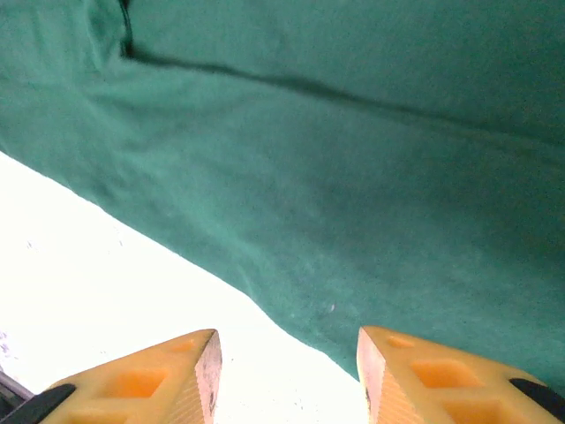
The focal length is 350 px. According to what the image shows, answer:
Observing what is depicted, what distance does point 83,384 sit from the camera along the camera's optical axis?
6.4 centimetres

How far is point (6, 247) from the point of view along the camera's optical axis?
0.341m

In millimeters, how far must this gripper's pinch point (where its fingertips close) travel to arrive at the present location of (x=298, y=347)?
82

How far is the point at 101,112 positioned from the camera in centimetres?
22.8

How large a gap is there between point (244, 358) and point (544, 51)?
7.29 inches

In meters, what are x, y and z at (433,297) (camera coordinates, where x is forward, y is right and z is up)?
(0.128, 0.055, -0.032)

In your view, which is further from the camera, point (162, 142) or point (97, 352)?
point (97, 352)

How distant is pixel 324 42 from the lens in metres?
0.141

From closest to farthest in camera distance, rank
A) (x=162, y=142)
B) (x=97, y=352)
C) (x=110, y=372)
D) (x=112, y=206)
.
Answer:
(x=110, y=372)
(x=162, y=142)
(x=112, y=206)
(x=97, y=352)

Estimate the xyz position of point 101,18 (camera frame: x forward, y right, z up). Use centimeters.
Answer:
(20.4, -11.1, 11.6)

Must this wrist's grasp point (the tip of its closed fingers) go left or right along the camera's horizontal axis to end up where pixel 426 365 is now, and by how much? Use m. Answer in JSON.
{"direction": "right", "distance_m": 0.028}

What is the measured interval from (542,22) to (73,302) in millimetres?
339

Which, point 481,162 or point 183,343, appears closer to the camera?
point 183,343

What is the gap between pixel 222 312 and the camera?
194mm

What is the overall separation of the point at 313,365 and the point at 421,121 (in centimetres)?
12.0

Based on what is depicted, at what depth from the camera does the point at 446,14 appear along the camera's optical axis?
117 mm

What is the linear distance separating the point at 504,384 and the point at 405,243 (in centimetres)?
7.1

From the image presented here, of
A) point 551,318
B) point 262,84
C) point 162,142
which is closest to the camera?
point 551,318

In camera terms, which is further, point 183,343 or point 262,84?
point 262,84

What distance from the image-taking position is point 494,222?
4.58 inches

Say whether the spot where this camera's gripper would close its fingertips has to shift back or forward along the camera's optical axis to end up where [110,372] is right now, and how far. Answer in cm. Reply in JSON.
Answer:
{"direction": "back", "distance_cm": 2.5}

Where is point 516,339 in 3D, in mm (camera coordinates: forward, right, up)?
(116, 79, -44)

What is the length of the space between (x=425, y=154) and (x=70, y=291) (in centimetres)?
29.3

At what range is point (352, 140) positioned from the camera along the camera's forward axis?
0.138 m

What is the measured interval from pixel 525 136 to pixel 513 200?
0.068 ft

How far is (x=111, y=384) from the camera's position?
2.59 inches

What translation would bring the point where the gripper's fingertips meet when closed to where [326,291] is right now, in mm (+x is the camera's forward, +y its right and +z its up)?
(60, 17, 0)
